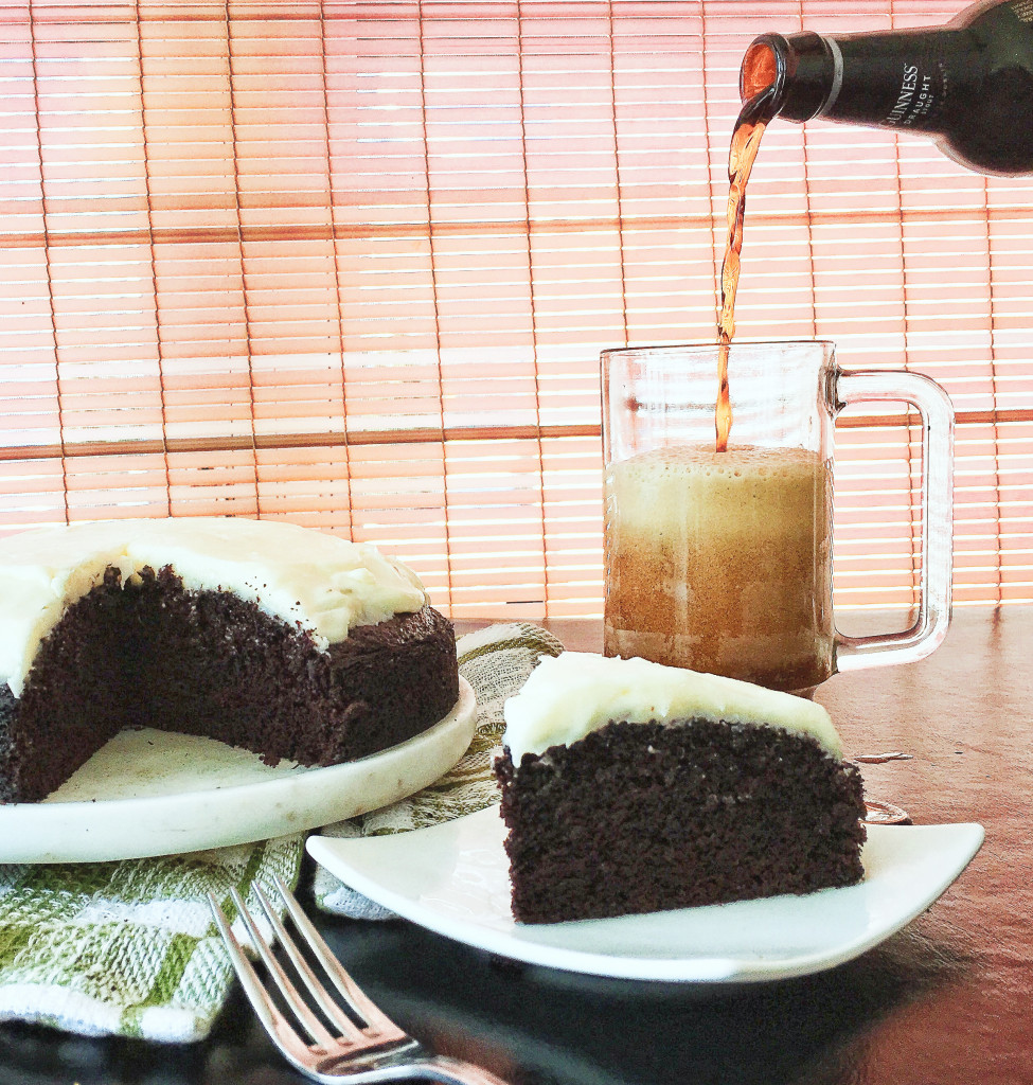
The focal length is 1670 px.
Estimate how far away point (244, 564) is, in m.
0.63
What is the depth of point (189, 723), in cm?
67.5
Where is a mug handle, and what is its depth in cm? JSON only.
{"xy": [932, 515], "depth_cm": 61.2}
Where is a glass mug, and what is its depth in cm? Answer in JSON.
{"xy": [749, 510], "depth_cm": 57.1}
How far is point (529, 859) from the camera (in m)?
0.46
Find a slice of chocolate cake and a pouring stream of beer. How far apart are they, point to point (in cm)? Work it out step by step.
Slice of chocolate cake: at (668, 793), depth ≈ 47.1 cm
Pouring stream of beer: at (733, 245), depth ≈ 62.2 cm
Gap in the image plane ≈ 18.5 cm
Depth gap = 62.2 - 47.1 = 15.1 cm
Straight-line distance = sqrt(gap in the image plane^2 + depth gap^2) = sqrt(18.5^2 + 15.1^2) = 23.9 cm
